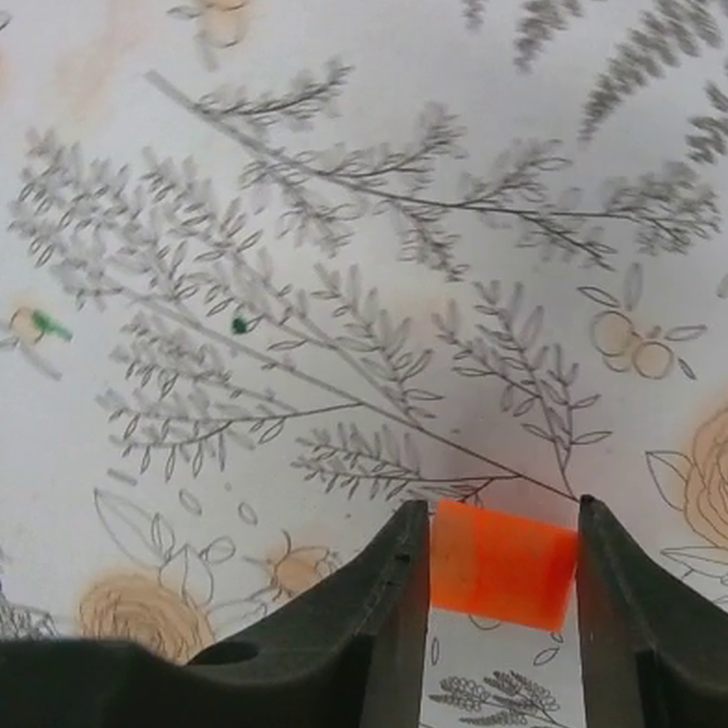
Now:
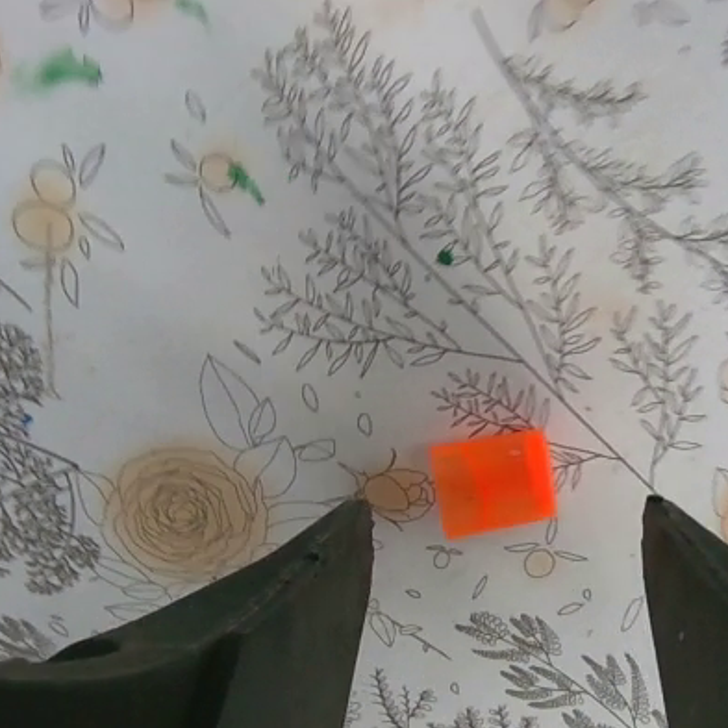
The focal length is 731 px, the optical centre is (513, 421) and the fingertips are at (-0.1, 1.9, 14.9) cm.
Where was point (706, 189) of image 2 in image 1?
[467, 136]
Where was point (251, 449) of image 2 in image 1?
[166, 564]
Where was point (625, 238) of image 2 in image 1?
[403, 230]
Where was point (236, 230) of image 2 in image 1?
[62, 371]
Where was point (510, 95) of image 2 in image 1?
[219, 137]
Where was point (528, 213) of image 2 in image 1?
[294, 248]
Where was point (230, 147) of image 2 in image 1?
[25, 299]
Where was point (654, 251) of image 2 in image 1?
[442, 230]
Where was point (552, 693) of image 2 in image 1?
out of view
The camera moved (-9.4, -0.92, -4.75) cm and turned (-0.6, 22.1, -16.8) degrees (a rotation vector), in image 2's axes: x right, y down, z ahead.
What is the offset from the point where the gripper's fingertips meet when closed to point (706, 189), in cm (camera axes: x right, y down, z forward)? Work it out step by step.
Same point in image 1: (467, 136)
Lens distortion: small
With the camera's turn undone = (467, 136) rotated by (0.6, -22.1, 16.8) degrees = (264, 59)
Parallax in x = 264 - 706 = -442 px
Pixels from centre = 264 - 513 = -249 px
Depth = (focal length * move right - pixels from centre * move ahead) / parallax = (731 * (-9.4) - (-249) * (-4.75)) / (-442) = (-6871.4 - 1182.75) / (-442) = -8054.15 / (-442) = 18.2 cm
Right of the camera = (x - centre x) * depth / focal length = (706 - 513) * 18.2 / 731 = 4.8 cm
Down from the camera = (y - centre y) * depth / focal length = (189 - 421) * 18.2 / 731 = -5.8 cm
From the fingertips = (right, down, depth) - fingertips = (4.8, -5.8, 18.2) - (-0.1, 1.9, 14.9) = (4.9, -7.7, 3.3) cm
Would closing now pinch that exact spot? no
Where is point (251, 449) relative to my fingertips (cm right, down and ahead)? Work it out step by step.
Same point in image 1: (166, 564)
Lens distortion: small
With the camera's turn undone = (166, 564) rotated by (0.6, -22.1, 16.8) degrees = (-320, 410)
Parallax in x = -320 - 251 = -571 px
Pixels from centre = -320 - 513 = -833 px
Depth = (focal length * move right - pixels from centre * move ahead) / parallax = (731 * (-9.4) - (-833) * (-4.75)) / (-571) = (-6871.4 - 3956.75) / (-571) = -10828.15 / (-571) = 19.0 cm
Right of the camera = (x - centre x) * depth / focal length = (251 - 513) * 19.0 / 731 = -6.8 cm
Down from the camera = (y - centre y) * depth / focal length = (449 - 421) * 19.0 / 731 = 0.7 cm
From the fingertips = (right, down, depth) - fingertips = (-6.8, 0.7, 19.0) - (-0.1, 1.9, 14.9) = (-6.7, -1.2, 4.1) cm
Would closing now pinch that exact spot? no
